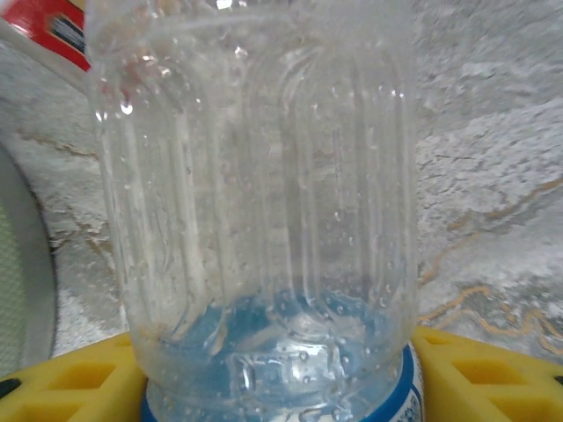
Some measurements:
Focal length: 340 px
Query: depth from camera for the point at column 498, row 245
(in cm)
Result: 13.0 cm.
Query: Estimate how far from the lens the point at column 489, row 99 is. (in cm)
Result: 12.8 cm.
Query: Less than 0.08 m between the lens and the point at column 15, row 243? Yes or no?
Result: No.
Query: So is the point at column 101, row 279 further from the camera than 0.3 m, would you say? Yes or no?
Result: No.
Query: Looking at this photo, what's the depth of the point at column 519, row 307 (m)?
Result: 0.129 m or so.
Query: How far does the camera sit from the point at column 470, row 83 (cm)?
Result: I'd estimate 12.9 cm.
